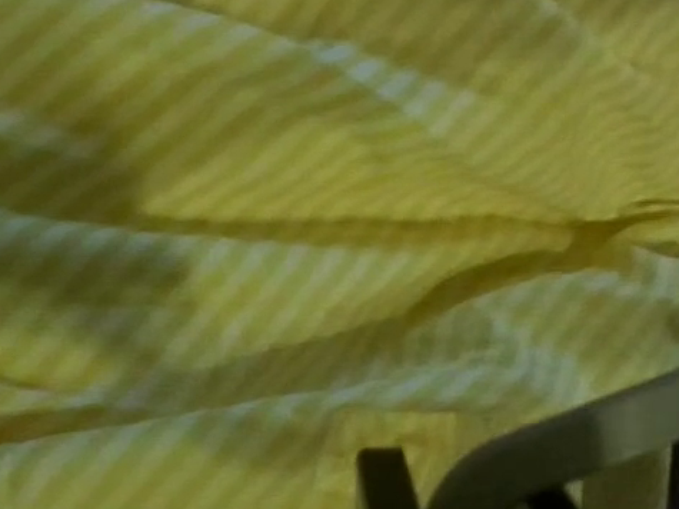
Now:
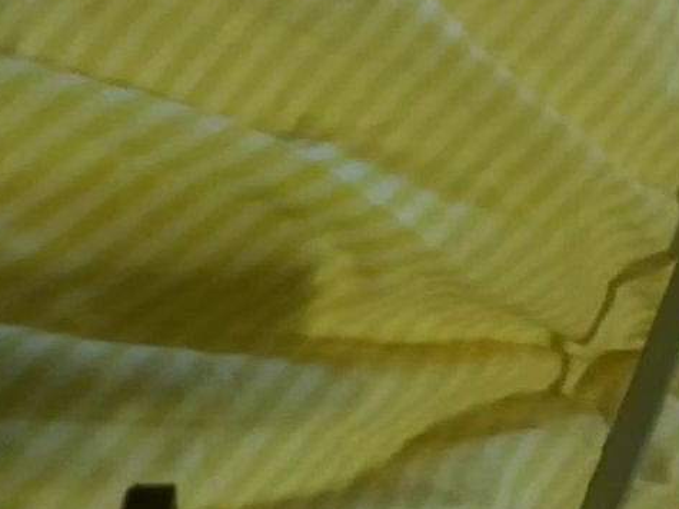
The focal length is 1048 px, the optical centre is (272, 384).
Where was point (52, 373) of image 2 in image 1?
[111, 262]
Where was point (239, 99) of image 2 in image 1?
[264, 3]
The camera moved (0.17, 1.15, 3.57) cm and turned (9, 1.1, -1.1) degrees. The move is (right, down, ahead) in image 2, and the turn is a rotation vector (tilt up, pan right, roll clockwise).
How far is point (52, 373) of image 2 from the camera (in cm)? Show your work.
Match in image 1: (111, 262)
Lens distortion: small
Corrected for the turn = (111, 262) rotated by (-9, -1.1, 1.1) degrees = (92, 424)
Shift in y = 424 - 373 = 51 px
Pixels from centre = 424 - 384 = 40 px
Depth = (focal length × move down - pixels from centre × move ahead) / shift = (1048 × 1.15 - 40 × 3.57) / 51 = (1205.2 - 142.8) / 51 = 1062.4 / 51 = 20.8 cm
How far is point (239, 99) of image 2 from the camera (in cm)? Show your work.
Match in image 1: (264, 3)
Lens distortion: small
Corrected for the turn = (264, 3) rotated by (-9, -1.1, 1.1) degrees = (250, 180)
Shift in y = 180 - 99 = 81 px
Pixels from centre = 180 - 384 = -204 px
Depth = (focal length × move down - pixels from centre × move ahead) / shift = (1048 × 1.15 - (-204) × 3.57) / 81 = (1205.2 - (-728.28)) / 81 = 1933.48 / 81 = 23.9 cm
